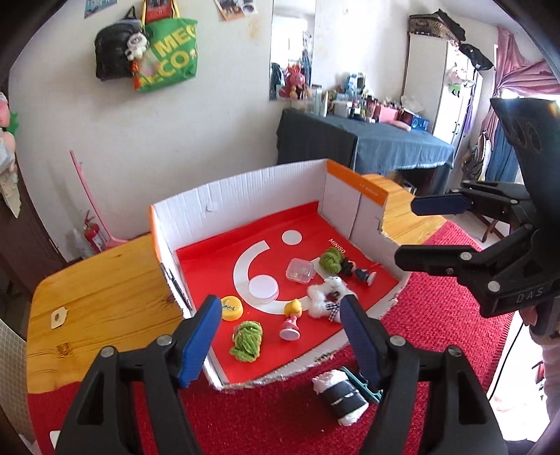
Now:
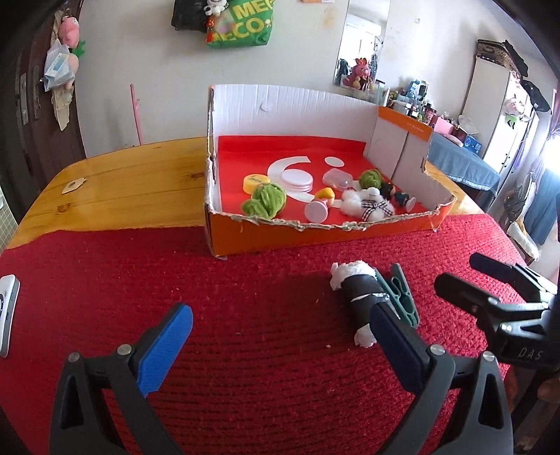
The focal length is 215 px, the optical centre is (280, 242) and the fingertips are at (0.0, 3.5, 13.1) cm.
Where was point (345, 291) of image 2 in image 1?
[325, 398]
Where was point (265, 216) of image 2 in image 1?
[251, 360]
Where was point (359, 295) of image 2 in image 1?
[336, 400]
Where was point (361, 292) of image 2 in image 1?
[337, 397]
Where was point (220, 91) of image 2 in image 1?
[162, 209]
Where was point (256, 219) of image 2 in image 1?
[251, 384]
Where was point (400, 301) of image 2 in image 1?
[367, 387]
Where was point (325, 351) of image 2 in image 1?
[321, 434]
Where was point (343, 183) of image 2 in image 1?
[305, 275]
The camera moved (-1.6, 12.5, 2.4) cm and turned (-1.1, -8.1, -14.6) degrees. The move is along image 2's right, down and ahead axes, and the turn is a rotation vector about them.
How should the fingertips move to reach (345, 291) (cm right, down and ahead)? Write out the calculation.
Same point in image 1: (325, 398)
Lens distortion: too large to triangulate
Depth by eye ≈ 14.0 cm
Right of the camera ≈ 4.5 cm
Down from the camera ≈ 3.3 cm
From the fingertips = (right, down, depth) - fingertips = (4.5, 3.3, 14.0) - (0.0, 3.5, 13.1) = (4.5, -0.2, 0.9) cm
Is that point where the fingertips would close? maybe
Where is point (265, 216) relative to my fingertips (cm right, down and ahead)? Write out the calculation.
Same point in image 1: (251, 360)
Lens distortion: too large to triangulate
Depth by eye ≈ 16.9 cm
Right of the camera = (x - centre x) · depth / focal length = (265 - 280) · 16.9 / 215 = -1.2 cm
Down from the camera = (y - centre y) · depth / focal length = (216 - 242) · 16.9 / 215 = -2.0 cm
From the fingertips = (right, down, depth) - fingertips = (-1.2, -2.0, 16.9) - (0.0, 3.5, 13.1) = (-1.2, -5.5, 3.8) cm
Is that point where the fingertips would close? no
